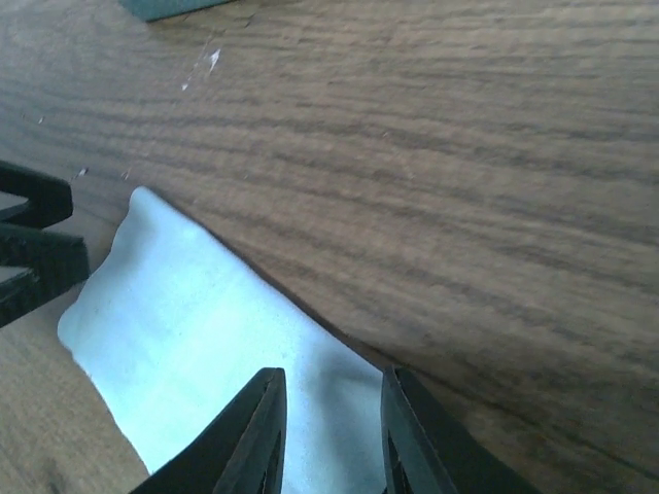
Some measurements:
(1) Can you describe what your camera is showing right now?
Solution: Dark gripper fingers are near a pale bluish cloth-like item lying on a brown wooden surface, with another dark gripper-like part at the left and a bit of something green at the top edge.
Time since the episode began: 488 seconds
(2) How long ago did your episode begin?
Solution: The episode began 488 seconds ago.
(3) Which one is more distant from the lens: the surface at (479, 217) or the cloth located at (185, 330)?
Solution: the cloth located at (185, 330)
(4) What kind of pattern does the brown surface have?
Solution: It has a streaky wood-grain pattern.
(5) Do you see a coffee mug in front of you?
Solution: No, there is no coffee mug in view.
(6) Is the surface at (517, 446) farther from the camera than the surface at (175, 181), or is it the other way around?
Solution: the surface at (175, 181)
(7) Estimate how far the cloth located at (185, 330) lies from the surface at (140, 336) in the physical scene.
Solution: 22 mm
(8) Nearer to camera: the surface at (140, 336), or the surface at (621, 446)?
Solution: the surface at (621, 446)
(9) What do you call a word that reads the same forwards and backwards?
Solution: A word that reads the same in both directions is called a palindrome.
